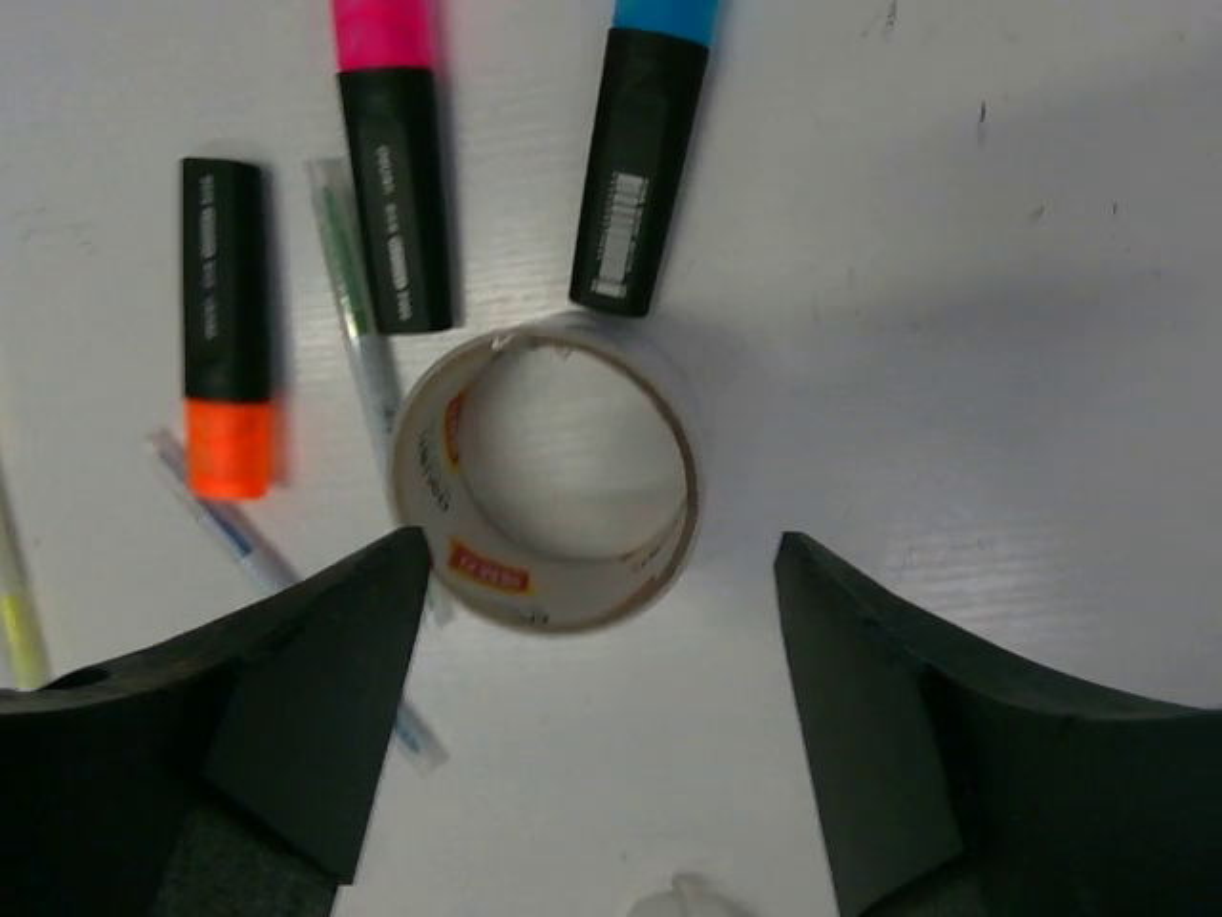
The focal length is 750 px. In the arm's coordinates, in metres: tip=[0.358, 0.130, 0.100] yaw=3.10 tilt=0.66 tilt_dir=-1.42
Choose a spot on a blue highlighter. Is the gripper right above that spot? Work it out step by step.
Blue highlighter: pixel (659, 39)
Where the gripper would land: (653, 453)
Offset right in the picture ≈ 0.003 m
Offset up in the picture ≈ 0.112 m
Picture right, in the arm's axes = (cos(yaw), sin(yaw)) = (cos(3.10), sin(3.10)) = (-0.999, 0.042)
Picture up, in the arm's axes = (-sin(yaw), cos(yaw)) = (-0.042, -0.999)
Move = offset right * picture right + offset up * picture up = 0.003 * (-0.999, 0.042) + 0.112 * (-0.042, -0.999) = (-0.008, -0.112) m
New position = tip + move = (0.358, 0.130) + (-0.008, -0.112) = (0.350, 0.018) m
Distance to move = sqrt((-0.008)^2 + (-0.112)^2) = 0.112 m
Lined up (within 0.02 m)? 0.112 >= 0.02, so no
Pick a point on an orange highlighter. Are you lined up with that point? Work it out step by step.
Orange highlighter: pixel (226, 300)
Where the gripper would land: (653, 453)
Offset right in the picture ≈ -0.129 m
Offset up in the picture ≈ 0.047 m
Picture right, in the arm's axes = (cos(yaw), sin(yaw)) = (cos(3.10), sin(3.10)) = (-0.999, 0.042)
Picture up, in the arm's axes = (-sin(yaw), cos(yaw)) = (-0.042, -0.999)
Move = offset right * picture right + offset up * picture up = -0.129 * (-0.999, 0.042) + 0.047 * (-0.042, -0.999) = (0.127, -0.052) m
New position = tip + move = (0.358, 0.130) + (0.127, -0.052) = (0.485, 0.078) m
Distance to move = sqrt(0.127^2 + (-0.052)^2) = 0.137 m
Lined up (within 0.02 m)? 0.137 >= 0.02, so no
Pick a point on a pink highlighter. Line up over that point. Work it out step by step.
Pink highlighter: pixel (384, 37)
Where the gripper would land: (653, 453)
Offset right in the picture ≈ -0.071 m
Offset up in the picture ≈ 0.116 m
Picture right, in the arm's axes = (cos(yaw), sin(yaw)) = (cos(3.10), sin(3.10)) = (-0.999, 0.042)
Picture up, in the arm's axes = (-sin(yaw), cos(yaw)) = (-0.042, -0.999)
Move = offset right * picture right + offset up * picture up = -0.071 * (-0.999, 0.042) + 0.116 * (-0.042, -0.999) = (0.066, -0.119) m
New position = tip + move = (0.358, 0.130) + (0.066, -0.119) = (0.424, 0.011) m
Distance to move = sqrt(0.066^2 + (-0.119)^2) = 0.136 m
Lined up already (within 0.02 m)? 0.136 >= 0.02, so no
